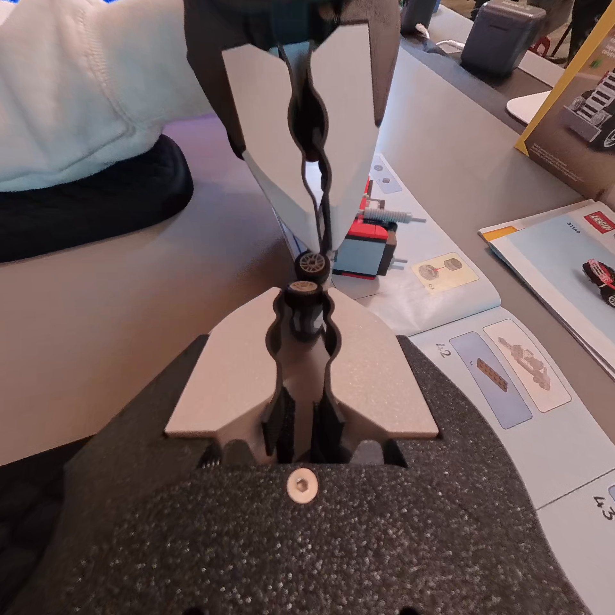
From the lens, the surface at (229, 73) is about 111 mm away.
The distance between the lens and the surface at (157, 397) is 71 mm.
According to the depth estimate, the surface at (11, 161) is 188 mm from the camera.
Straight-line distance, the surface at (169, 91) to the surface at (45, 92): 77 mm.
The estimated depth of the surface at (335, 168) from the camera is 115 mm.
